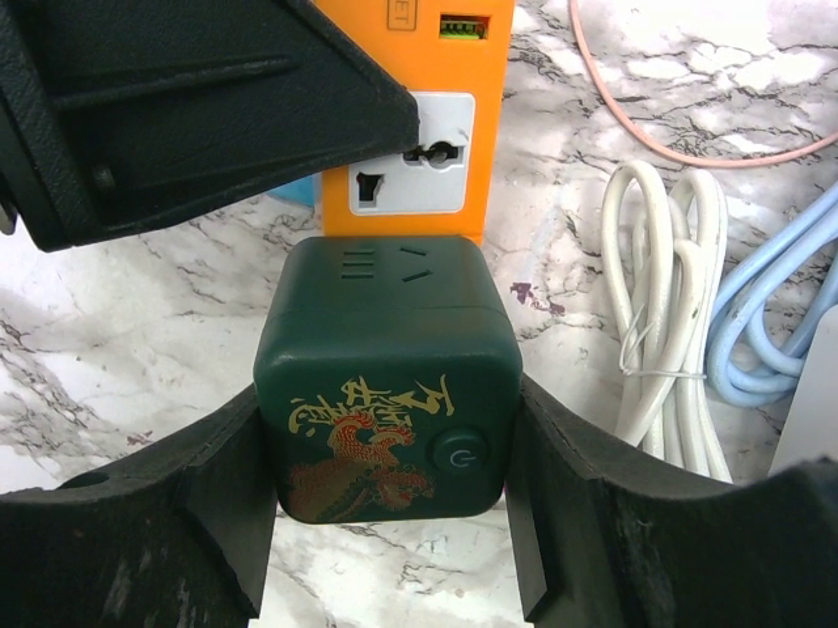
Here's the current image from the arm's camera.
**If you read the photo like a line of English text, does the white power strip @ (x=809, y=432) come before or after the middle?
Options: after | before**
after

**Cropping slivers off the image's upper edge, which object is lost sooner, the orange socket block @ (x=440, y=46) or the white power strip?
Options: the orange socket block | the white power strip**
the orange socket block

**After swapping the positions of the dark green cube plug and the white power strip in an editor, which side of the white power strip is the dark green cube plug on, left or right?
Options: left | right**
right

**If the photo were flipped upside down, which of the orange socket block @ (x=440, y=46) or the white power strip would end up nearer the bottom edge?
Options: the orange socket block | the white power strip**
the orange socket block

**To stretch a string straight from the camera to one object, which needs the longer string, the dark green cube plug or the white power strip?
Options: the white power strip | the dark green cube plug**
the white power strip

